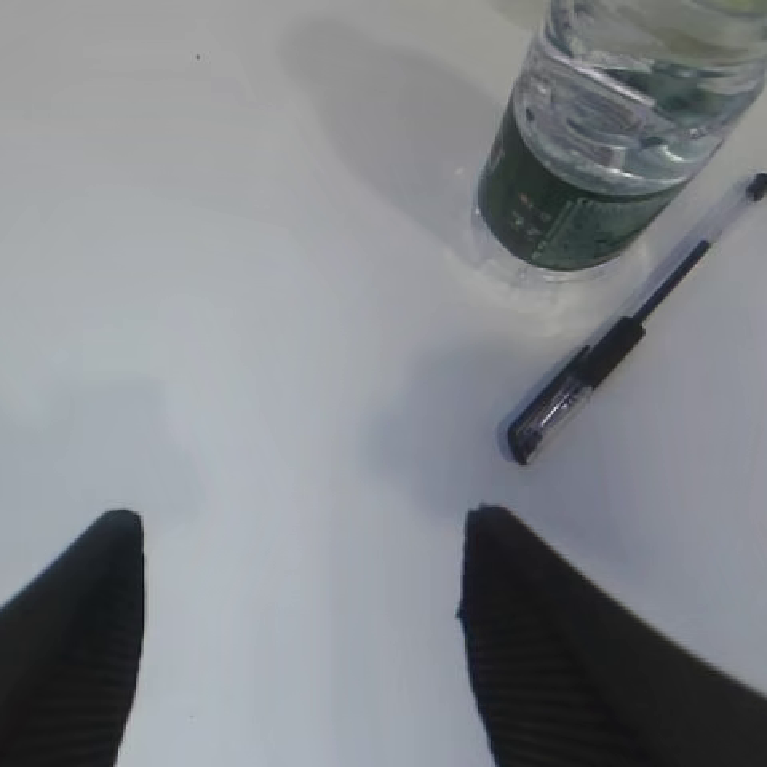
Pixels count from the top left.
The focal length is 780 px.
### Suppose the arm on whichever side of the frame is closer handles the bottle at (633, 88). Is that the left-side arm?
No

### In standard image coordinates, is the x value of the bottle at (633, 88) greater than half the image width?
Yes

